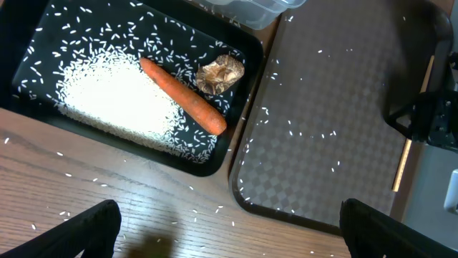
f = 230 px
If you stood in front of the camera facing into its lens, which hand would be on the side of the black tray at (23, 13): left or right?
right

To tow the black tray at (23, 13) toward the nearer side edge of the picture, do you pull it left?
yes

